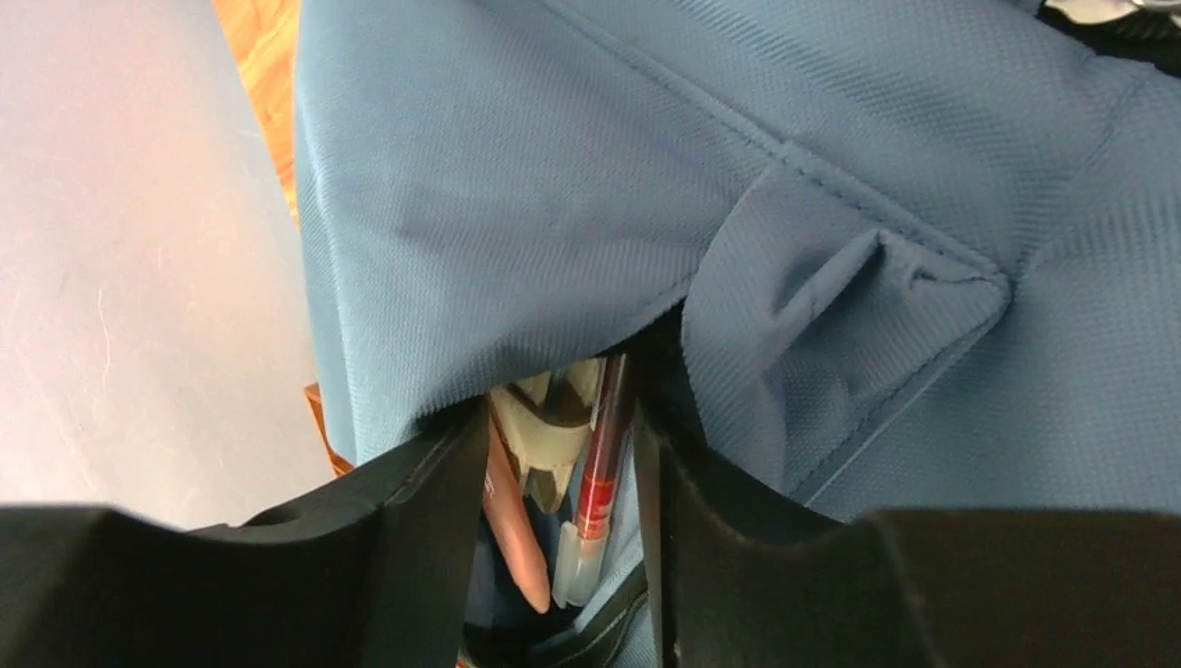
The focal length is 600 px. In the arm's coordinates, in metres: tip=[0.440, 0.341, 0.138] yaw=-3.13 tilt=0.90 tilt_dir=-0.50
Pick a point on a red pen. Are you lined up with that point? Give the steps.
Red pen: pixel (599, 459)
Going straight down, the gripper lands at: (579, 400)
Error right in the image ≈ 0.008 m
Error up in the image ≈ -0.014 m
Image right, in the arm's axes = (cos(yaw), sin(yaw)) = (cos(-3.13), sin(-3.13)) = (-1.000, -0.012)
Image up, in the arm's axes = (-sin(yaw), cos(yaw)) = (0.012, -1.000)
Move = error right × image right + error up × image up = 0.008 × (-1.000, -0.012) + (-0.014) × (0.012, -1.000) = (-0.008, 0.014) m
New position = tip + move = (0.440, 0.341) + (-0.008, 0.014) = (0.432, 0.355) m
Length of the move = √((-0.008)² + 0.014²) = 0.016 m
Lined up (within 0.02 m)? 0.016 < 0.02, so yes
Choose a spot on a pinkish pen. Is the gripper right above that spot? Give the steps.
Pinkish pen: pixel (514, 537)
Going straight down, the gripper lands at: (579, 400)
Error right in the image ≈ -0.008 m
Error up in the image ≈ -0.042 m
Image right, in the arm's axes = (cos(yaw), sin(yaw)) = (cos(-3.13), sin(-3.13)) = (-1.000, -0.012)
Image up, in the arm's axes = (-sin(yaw), cos(yaw)) = (0.012, -1.000)
Move = error right × image right + error up × image up = -0.008 × (-1.000, -0.012) + (-0.042) × (0.012, -1.000) = (0.007, 0.042) m
New position = tip + move = (0.440, 0.341) + (0.007, 0.042) = (0.447, 0.383) m
Length of the move = √(0.007² + 0.042²) = 0.043 m
Lined up (within 0.02 m)? 0.043 ≥ 0.02, so no
